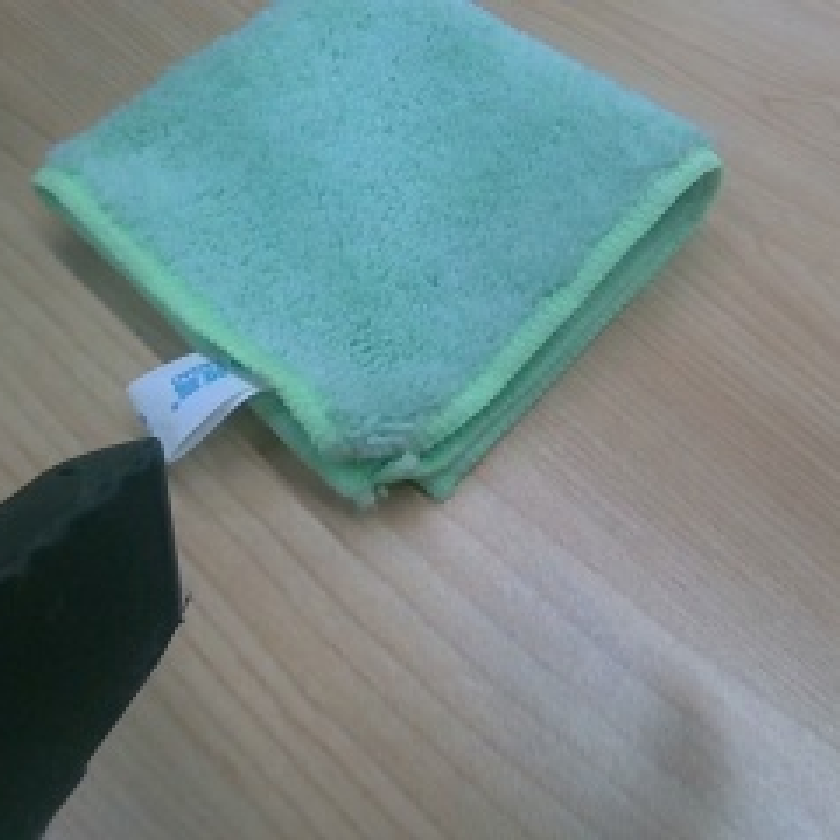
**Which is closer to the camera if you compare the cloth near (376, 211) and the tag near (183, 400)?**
The tag

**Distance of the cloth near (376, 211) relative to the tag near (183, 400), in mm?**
64 millimetres

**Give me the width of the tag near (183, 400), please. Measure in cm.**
2.0 centimetres

